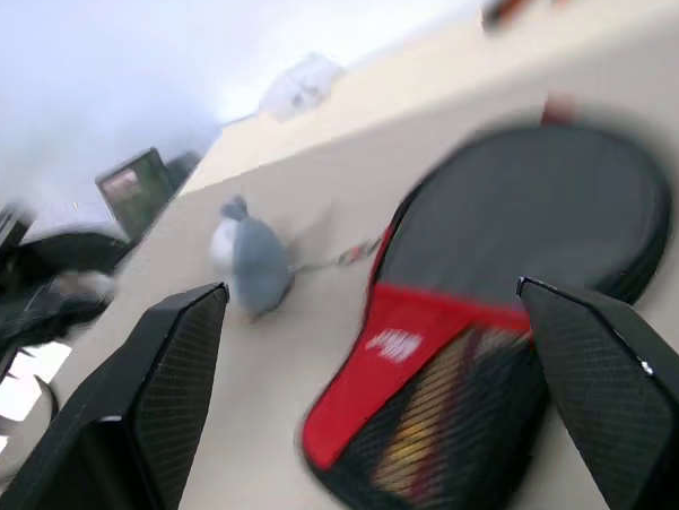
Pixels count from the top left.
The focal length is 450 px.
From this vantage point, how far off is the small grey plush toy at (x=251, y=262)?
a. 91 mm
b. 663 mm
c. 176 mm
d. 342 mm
d. 342 mm
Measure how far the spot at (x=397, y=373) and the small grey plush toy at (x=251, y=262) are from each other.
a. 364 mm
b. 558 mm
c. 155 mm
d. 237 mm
c. 155 mm
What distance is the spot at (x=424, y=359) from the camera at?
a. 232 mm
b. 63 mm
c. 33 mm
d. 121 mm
a. 232 mm
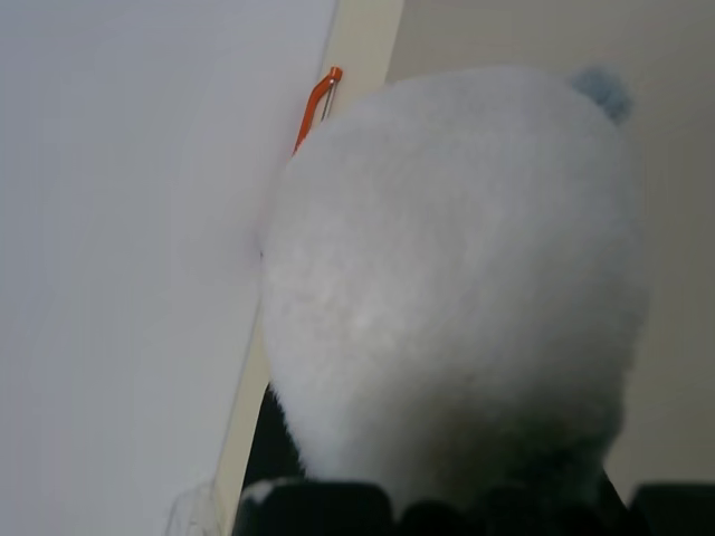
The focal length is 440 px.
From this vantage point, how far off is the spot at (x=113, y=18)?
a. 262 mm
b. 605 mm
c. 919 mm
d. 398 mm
d. 398 mm
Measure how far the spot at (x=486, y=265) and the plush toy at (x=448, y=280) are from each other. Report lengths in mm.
8 mm
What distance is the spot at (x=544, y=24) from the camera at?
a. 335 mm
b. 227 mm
b. 227 mm
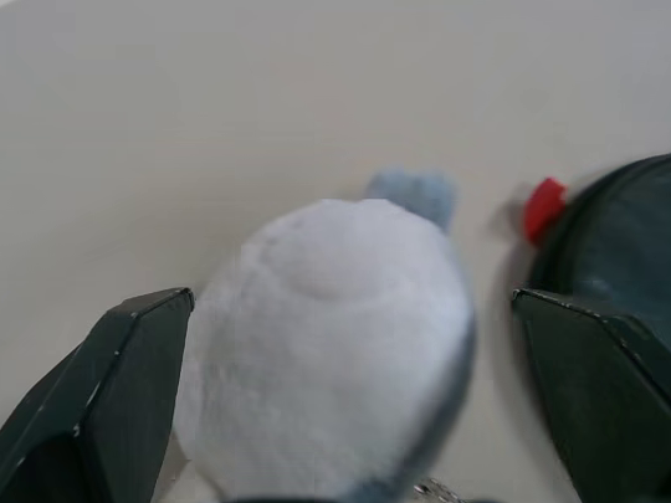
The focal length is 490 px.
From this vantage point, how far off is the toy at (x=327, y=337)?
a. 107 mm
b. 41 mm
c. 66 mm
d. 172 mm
a. 107 mm
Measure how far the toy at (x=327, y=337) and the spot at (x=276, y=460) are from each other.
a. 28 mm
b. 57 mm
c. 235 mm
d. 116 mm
a. 28 mm
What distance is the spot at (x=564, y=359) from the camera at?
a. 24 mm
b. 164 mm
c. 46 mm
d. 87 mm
d. 87 mm
